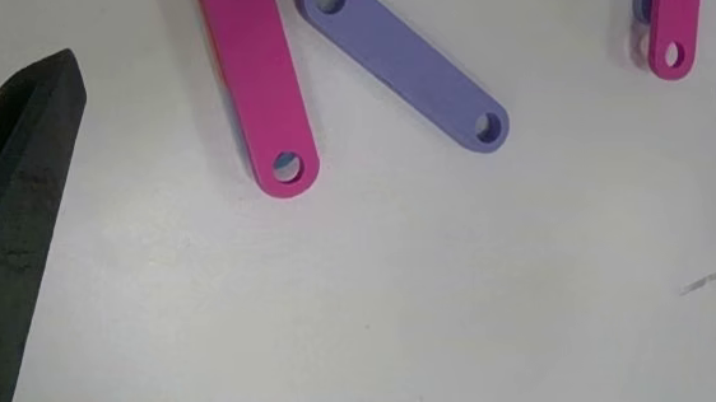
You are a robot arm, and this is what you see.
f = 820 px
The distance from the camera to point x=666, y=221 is 32 cm.
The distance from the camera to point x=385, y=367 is 28 cm.
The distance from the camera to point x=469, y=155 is 28 cm.
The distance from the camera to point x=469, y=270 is 29 cm.
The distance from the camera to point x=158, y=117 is 23 cm.
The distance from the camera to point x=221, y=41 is 23 cm.
